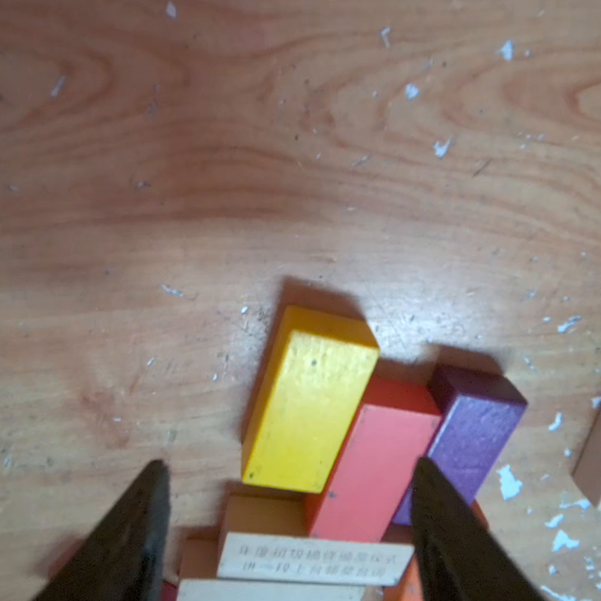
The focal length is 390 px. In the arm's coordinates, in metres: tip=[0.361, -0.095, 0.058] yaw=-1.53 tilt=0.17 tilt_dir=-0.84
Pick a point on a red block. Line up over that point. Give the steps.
Red block: at (378, 463)
Spot straight below the gripper: (277, 395)
Gap right in the image ≈ 0.036 m
Gap up in the image ≈ -0.031 m
Image right, in the arm's axes = (cos(yaw), sin(yaw)) = (cos(-1.53), sin(-1.53)) = (0.041, -0.999)
Image up, in the arm's axes = (-sin(yaw), cos(yaw)) = (0.999, 0.041)
Move = gap right × image right + gap up × image up = 0.036 × (0.041, -0.999) + (-0.031) × (0.999, 0.041) = (-0.029, -0.037) m
Target = tip + move = (0.361, -0.095) + (-0.029, -0.037) = (0.332, -0.132) m
Distance to move = √((-0.029)² + (-0.037)²) = 0.047 m
Lined up before moving (within 0.02 m)? 0.047 ≥ 0.02, so no
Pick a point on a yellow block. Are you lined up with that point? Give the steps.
Yellow block: at (307, 403)
Spot straight below the gripper: (277, 395)
Gap right in the image ≈ 0.010 m
Gap up in the image ≈ -0.003 m
Image right, in the arm's axes = (cos(yaw), sin(yaw)) = (cos(-1.53), sin(-1.53)) = (0.041, -0.999)
Image up, in the arm's axes = (-sin(yaw), cos(yaw)) = (0.999, 0.041)
Move = gap right × image right + gap up × image up = 0.010 × (0.041, -0.999) + (-0.003) × (0.999, 0.041) = (-0.003, -0.010) m
Target = tip + move = (0.361, -0.095) + (-0.003, -0.010) = (0.358, -0.105) m
Distance to move = √((-0.003)² + (-0.010)²) = 0.010 m
Lined up (within 0.02 m)? 0.010 < 0.02, so yes
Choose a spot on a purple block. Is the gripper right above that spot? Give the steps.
Purple block: at (471, 433)
Spot straight below the gripper: (277, 395)
Gap right in the image ≈ 0.067 m
Gap up in the image ≈ -0.022 m
Image right, in the arm's axes = (cos(yaw), sin(yaw)) = (cos(-1.53), sin(-1.53)) = (0.041, -0.999)
Image up, in the arm's axes = (-sin(yaw), cos(yaw)) = (0.999, 0.041)
Move = gap right × image right + gap up × image up = 0.067 × (0.041, -0.999) + (-0.022) × (0.999, 0.041) = (-0.019, -0.068) m
Target = tip + move = (0.361, -0.095) + (-0.019, -0.068) = (0.342, -0.163) m
Distance to move = √((-0.019)² + (-0.068)²) = 0.071 m
Lined up (within 0.02 m)? 0.071 ≥ 0.02, so no
